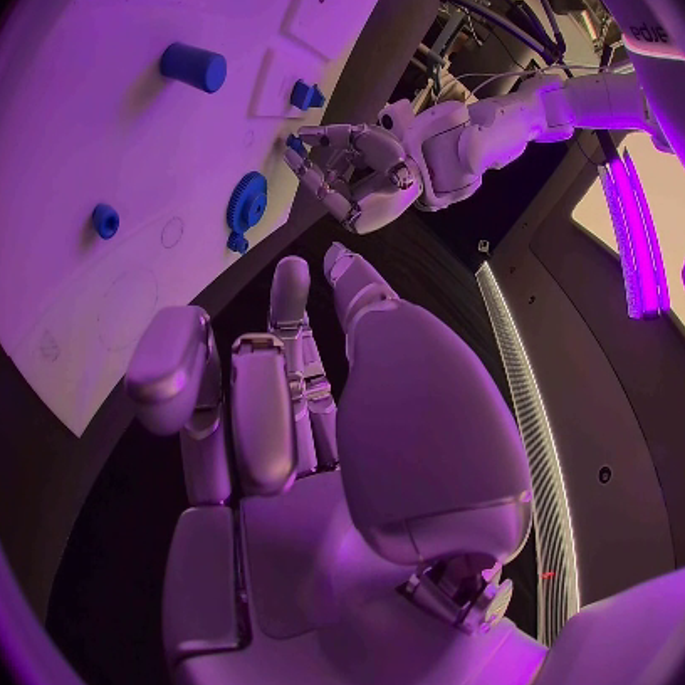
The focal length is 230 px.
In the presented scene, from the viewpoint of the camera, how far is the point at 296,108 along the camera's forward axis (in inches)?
7.91

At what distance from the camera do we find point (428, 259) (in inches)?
77.43

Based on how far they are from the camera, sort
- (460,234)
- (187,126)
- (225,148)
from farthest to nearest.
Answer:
(460,234) → (225,148) → (187,126)

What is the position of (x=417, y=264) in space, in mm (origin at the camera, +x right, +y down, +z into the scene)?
(605, -509, 1733)

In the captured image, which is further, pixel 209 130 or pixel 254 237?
pixel 254 237

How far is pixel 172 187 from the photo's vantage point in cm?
12.6

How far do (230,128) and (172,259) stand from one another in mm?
105

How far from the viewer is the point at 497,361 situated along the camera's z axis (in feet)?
6.05

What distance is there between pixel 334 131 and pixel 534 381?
2217 millimetres

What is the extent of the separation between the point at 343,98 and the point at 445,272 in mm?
2070

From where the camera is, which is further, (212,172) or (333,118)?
(333,118)

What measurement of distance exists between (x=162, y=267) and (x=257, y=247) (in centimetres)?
21.9

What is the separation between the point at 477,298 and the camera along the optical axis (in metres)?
2.41

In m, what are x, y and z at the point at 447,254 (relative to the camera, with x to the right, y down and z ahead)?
(1.257, -0.850, 2.458)

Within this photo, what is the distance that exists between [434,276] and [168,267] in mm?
1958

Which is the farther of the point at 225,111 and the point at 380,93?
the point at 380,93

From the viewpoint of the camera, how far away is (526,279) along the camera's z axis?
1988 millimetres

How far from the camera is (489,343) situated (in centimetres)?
191.1

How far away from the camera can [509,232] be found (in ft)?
8.07

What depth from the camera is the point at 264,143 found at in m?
0.20

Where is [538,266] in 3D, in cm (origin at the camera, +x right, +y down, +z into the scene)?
(213.5, -66.6, 185.0)

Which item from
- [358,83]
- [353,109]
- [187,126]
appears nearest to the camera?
[187,126]
